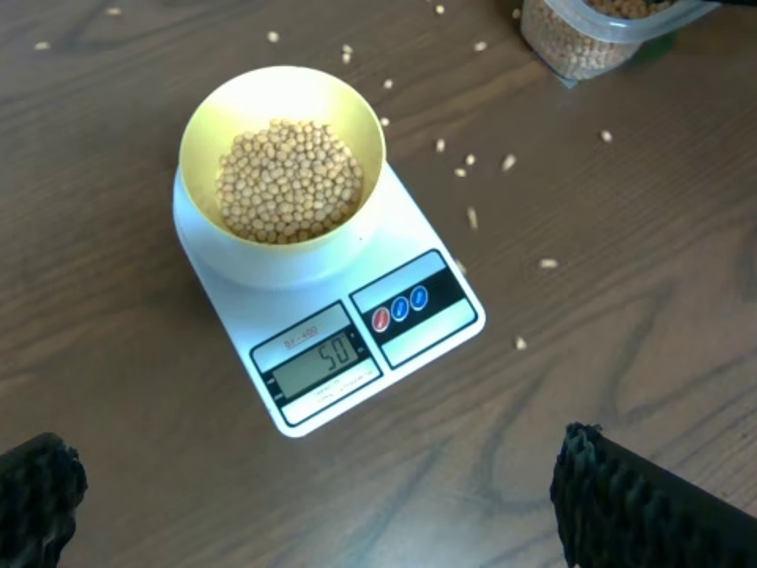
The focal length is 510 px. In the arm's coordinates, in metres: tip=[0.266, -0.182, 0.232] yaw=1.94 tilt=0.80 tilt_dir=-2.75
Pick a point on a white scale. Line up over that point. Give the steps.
White scale: at (335, 336)
Going straight down, the gripper lands at: (324, 469)
Error right in the image ≈ 0.007 m
Error up in the image ≈ 0.080 m
Image right, in the arm's axes = (cos(yaw), sin(yaw)) = (cos(1.94), sin(1.94)) = (-0.361, 0.933)
Image up, in the arm's axes = (-sin(yaw), cos(yaw)) = (-0.933, -0.361)
Move = error right * image right + error up * image up = 0.007 * (-0.361, 0.933) + 0.080 * (-0.933, -0.361) = (-0.077, -0.022) m
Target = tip + move = (0.266, -0.182) + (-0.077, -0.022) = (0.189, -0.204) m
Length of the move = sqrt((-0.077)^2 + (-0.022)^2) = 0.080 m
Lined up before the move (within 0.02 m)? 0.080 >= 0.02, so no
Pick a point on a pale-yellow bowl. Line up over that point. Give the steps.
Pale-yellow bowl: at (295, 93)
Going straight down, the gripper lands at: (324, 469)
Error right in the image ≈ -0.018 m
Error up in the image ≈ 0.226 m
Image right, in the arm's axes = (cos(yaw), sin(yaw)) = (cos(1.94), sin(1.94)) = (-0.361, 0.933)
Image up, in the arm's axes = (-sin(yaw), cos(yaw)) = (-0.933, -0.361)
Move = error right * image right + error up * image up = -0.018 * (-0.361, 0.933) + 0.226 * (-0.933, -0.361) = (-0.204, -0.098) m
Target = tip + move = (0.266, -0.182) + (-0.204, -0.098) = (0.062, -0.280) m
Length of the move = sqrt((-0.204)^2 + (-0.098)^2) = 0.226 m
Lined up before the move (within 0.02 m)? 0.226 >= 0.02, so no
